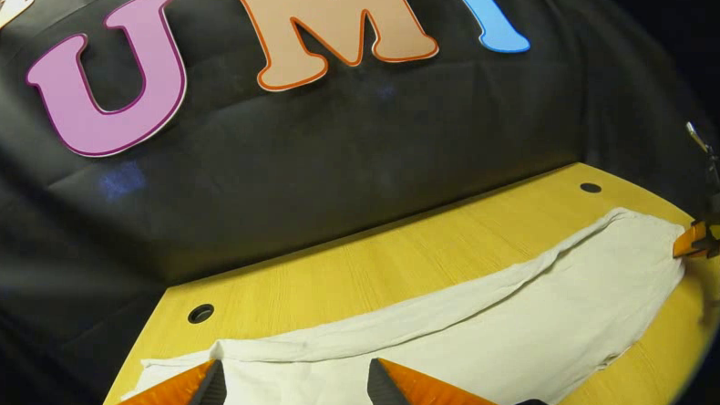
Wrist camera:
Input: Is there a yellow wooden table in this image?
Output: Yep
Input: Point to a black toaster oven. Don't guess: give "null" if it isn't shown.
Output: null
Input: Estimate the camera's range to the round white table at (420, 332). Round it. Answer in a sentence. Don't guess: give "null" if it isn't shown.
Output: null
